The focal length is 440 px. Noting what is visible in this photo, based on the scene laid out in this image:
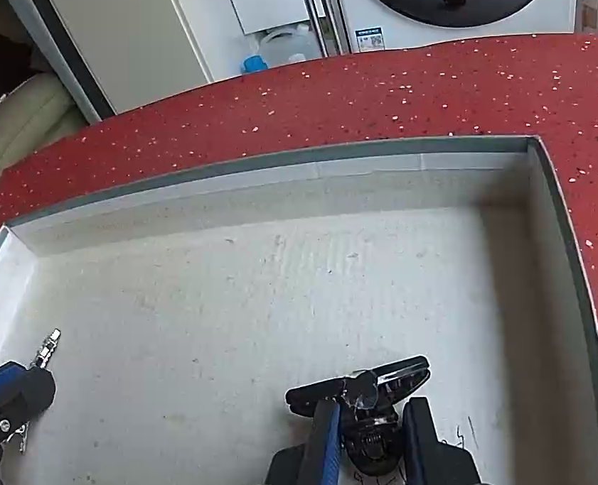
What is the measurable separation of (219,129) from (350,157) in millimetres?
137

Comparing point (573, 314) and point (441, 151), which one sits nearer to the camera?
point (573, 314)

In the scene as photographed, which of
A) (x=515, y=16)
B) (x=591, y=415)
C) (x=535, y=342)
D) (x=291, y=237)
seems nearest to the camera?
(x=591, y=415)

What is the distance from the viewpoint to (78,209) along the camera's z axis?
213mm

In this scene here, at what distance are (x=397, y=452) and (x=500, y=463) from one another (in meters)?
0.03

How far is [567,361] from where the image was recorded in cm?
10.4

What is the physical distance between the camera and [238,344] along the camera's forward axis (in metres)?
0.16

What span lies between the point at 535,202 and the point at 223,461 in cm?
14.3

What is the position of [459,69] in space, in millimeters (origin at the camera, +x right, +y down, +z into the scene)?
(95, -112, 246)

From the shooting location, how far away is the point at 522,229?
15.2 centimetres

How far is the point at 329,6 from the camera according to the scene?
94.9cm

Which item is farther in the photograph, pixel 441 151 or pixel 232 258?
pixel 232 258

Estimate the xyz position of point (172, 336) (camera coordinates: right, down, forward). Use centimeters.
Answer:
(-5.3, 3.7, 17.3)

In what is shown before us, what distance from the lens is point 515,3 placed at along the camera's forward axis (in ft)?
2.86

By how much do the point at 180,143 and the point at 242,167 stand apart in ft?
0.39

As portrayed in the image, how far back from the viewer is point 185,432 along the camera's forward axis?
0.470 ft

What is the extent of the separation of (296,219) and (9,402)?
15.2cm

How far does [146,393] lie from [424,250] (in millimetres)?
122

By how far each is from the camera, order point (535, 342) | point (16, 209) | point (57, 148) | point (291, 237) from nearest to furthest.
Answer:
point (535, 342)
point (291, 237)
point (16, 209)
point (57, 148)

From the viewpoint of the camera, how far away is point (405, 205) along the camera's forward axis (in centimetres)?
17.6

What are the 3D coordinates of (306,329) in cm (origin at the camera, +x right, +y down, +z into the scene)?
(0.2, 3.1, 15.5)

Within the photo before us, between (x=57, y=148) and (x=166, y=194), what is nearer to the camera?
(x=166, y=194)

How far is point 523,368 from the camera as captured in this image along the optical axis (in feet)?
0.39
